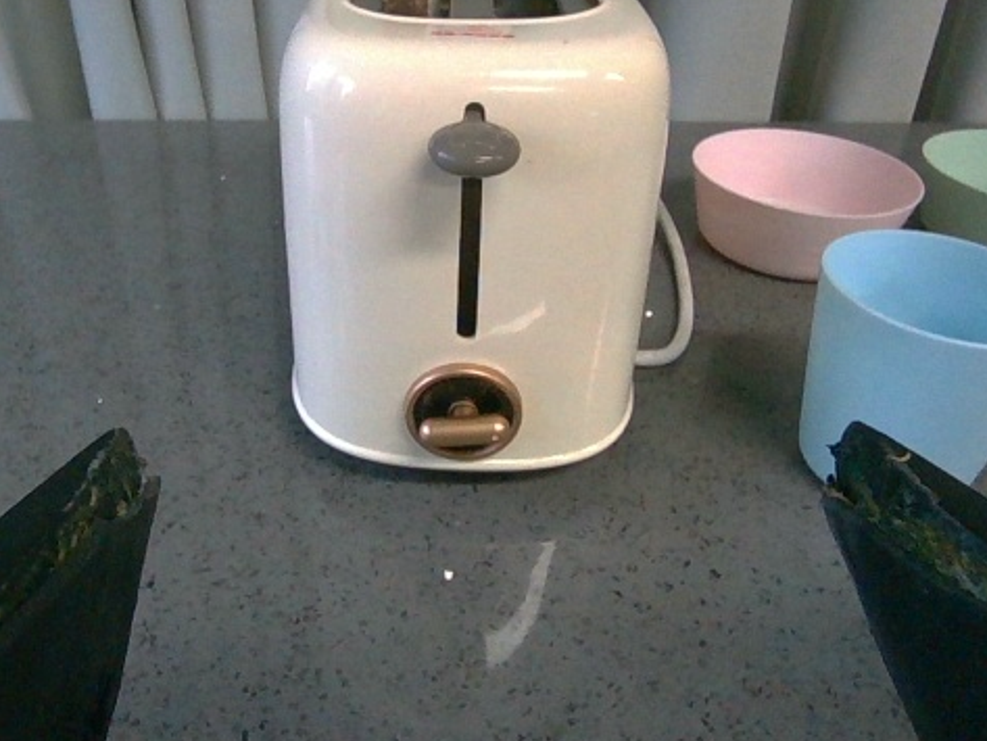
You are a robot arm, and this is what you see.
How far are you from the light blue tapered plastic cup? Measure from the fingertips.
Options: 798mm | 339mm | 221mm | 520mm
221mm
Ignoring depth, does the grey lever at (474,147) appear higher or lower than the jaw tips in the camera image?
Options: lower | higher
higher
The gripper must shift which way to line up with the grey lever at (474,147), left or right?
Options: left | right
right
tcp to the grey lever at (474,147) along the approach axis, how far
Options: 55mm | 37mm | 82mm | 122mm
122mm
